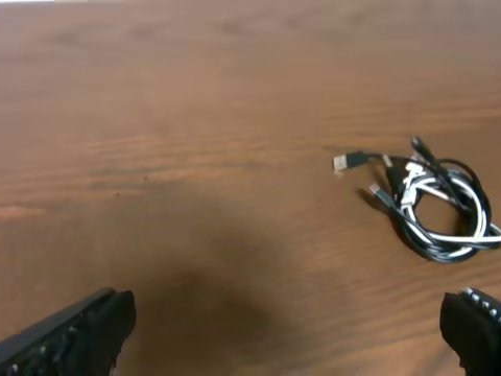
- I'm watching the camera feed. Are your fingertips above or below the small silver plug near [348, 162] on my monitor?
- Below.
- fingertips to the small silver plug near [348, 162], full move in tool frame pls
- 5.5 cm right / 4.9 cm down / 23.3 cm forward.
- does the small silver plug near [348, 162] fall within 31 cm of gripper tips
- Yes.
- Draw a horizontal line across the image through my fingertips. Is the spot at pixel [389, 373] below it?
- Yes.
